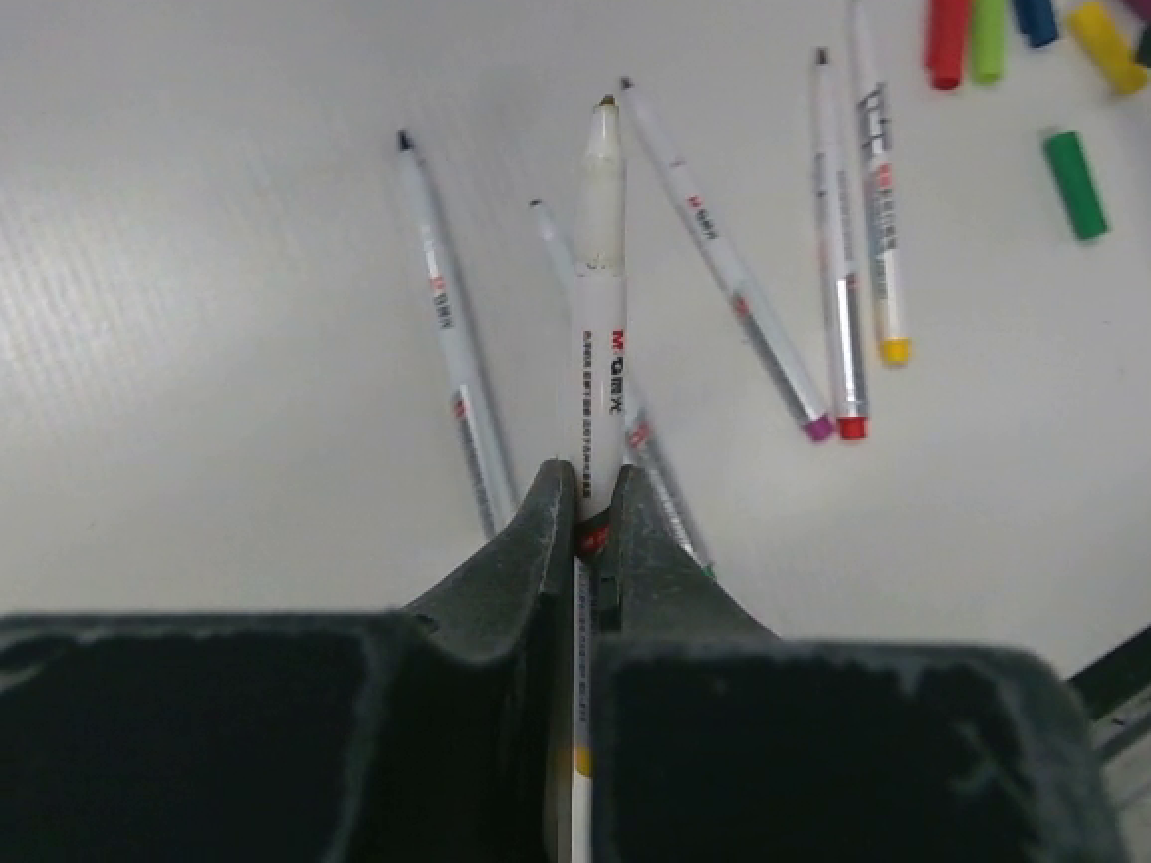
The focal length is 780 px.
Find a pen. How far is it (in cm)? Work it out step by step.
Location: (749, 305)
Edges: (621, 79), (826, 439)
Size in pixels = sqrt((826 - 621)^2 + (439 - 79)^2) = 414 px
Actual size: about 13.4 cm
Depth = focal length * actual size / size in pixels = 780 * 13.4 / 414 = 25.2 cm
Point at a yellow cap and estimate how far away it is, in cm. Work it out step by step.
Location: (1090, 24)
Edges: (1079, 6), (1135, 90)
Size in pixels = sqrt((1135 - 1079)^2 + (90 - 6)^2) = 101 px
Actual size: about 4.1 cm
Depth = focal length * actual size / size in pixels = 780 * 4.1 / 101 = 31.7 cm
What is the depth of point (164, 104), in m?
0.211
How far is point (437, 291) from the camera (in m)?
0.228
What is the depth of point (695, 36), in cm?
25.8
